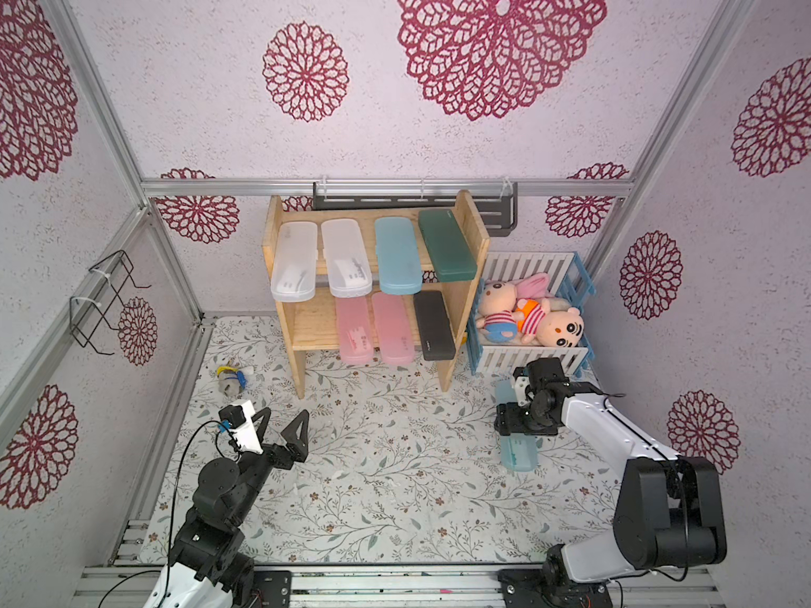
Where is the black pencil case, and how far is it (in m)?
(436, 331), 0.896 m
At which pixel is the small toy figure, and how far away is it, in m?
(231, 382), 1.016 m
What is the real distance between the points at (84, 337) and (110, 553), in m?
0.48
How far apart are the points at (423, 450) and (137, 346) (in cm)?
75.2
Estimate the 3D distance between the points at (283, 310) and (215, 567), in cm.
45.6
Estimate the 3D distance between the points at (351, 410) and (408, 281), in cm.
46.0
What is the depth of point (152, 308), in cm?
104.0
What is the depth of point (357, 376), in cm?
109.1
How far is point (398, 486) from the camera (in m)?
0.89
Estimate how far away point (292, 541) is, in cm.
81.9
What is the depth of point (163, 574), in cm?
53.4
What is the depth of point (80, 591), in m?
0.77
